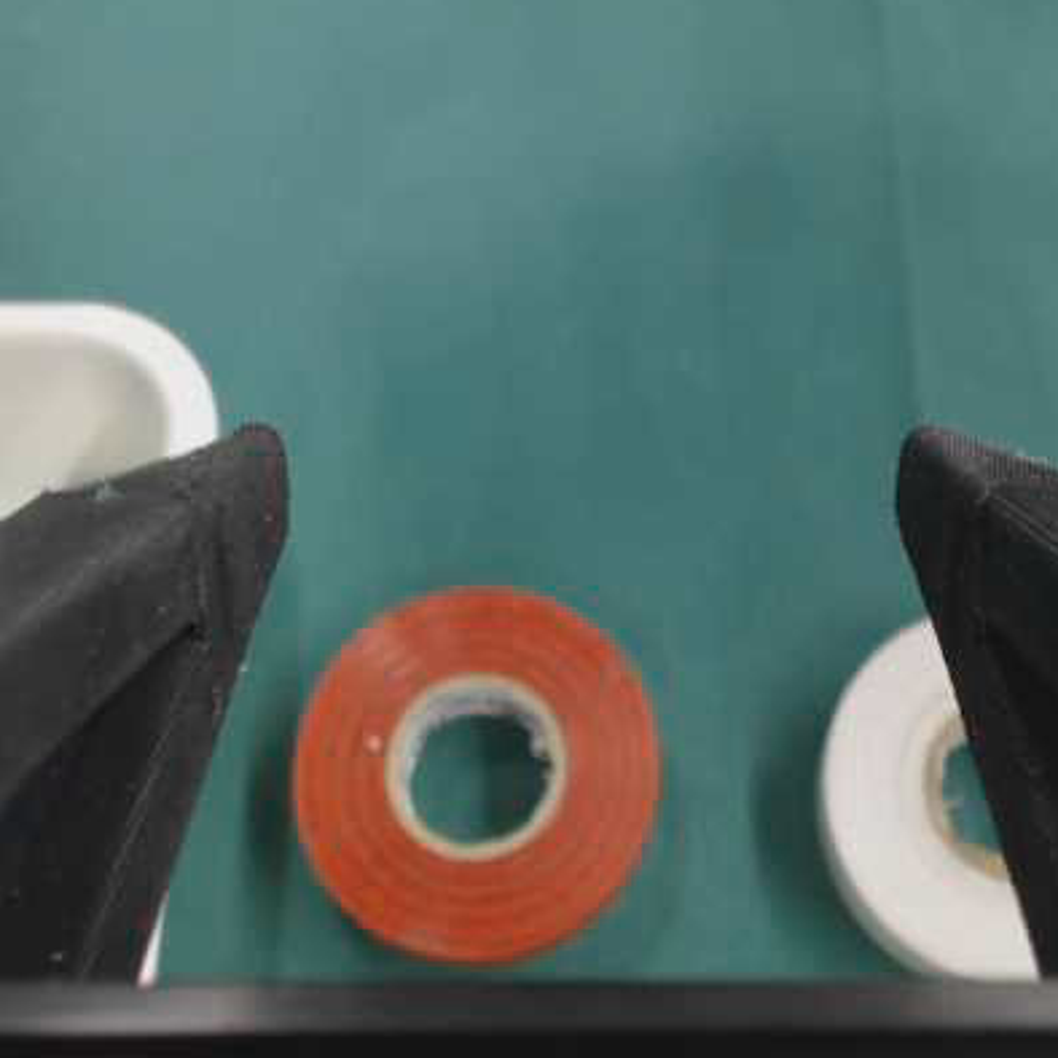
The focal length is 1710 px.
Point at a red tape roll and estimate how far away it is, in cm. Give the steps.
Pixel: (457, 653)
Edge pixels: (294, 776), (659, 776)
Size in pixels = 659 - 294 = 365 px
Real size ≈ 7.4 cm
Distance from the camera = focal length · real size / size in pixels = 1710 · 7.4 / 365 = 34.7 cm
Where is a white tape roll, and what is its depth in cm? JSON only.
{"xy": [935, 898], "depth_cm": 33.4}
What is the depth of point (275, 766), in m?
0.364
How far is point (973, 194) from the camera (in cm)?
42.3
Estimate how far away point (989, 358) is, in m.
0.404
